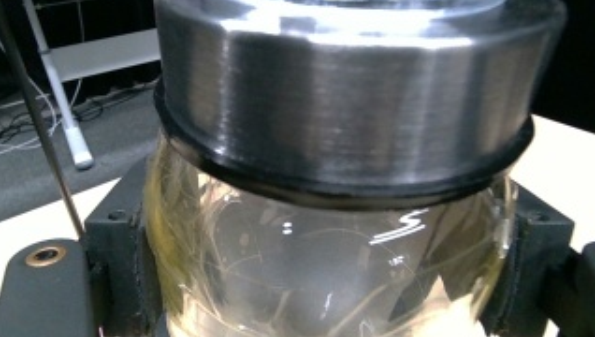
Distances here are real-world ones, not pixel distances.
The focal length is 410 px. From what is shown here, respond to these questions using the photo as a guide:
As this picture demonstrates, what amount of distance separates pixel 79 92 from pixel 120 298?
220.5 cm

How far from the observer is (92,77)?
198.6 cm

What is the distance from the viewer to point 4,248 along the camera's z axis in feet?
1.160

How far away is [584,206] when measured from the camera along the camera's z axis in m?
0.376

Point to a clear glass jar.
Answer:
[324,276]

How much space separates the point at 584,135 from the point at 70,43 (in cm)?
193.3

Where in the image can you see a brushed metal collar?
(343,83)

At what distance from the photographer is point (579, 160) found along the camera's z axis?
0.437 meters

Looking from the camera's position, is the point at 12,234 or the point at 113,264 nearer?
the point at 113,264

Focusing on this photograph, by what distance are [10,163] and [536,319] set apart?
200.5cm

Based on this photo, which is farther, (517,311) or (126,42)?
(126,42)

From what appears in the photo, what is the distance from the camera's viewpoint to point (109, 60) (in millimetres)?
1839

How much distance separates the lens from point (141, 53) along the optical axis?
1.917m

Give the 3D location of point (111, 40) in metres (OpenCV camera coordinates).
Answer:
(-0.861, -0.593, 1.805)

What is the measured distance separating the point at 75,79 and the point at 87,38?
0.735ft

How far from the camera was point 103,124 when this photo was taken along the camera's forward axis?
1904 mm

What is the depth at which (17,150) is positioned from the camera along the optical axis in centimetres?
172.1

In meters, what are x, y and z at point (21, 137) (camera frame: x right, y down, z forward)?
(-1.295, -0.144, 1.813)
